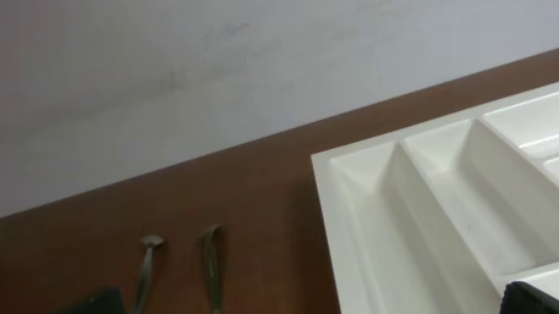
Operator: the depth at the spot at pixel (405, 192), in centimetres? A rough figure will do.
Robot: 40 cm
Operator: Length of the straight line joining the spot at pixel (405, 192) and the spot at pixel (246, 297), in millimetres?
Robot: 187 mm
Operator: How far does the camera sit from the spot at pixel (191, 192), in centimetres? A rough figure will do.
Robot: 57 cm
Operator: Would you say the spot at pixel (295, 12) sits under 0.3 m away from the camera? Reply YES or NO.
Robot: NO
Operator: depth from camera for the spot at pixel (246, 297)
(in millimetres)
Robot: 359 mm
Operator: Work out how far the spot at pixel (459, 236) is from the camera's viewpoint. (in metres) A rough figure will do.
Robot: 0.27 m
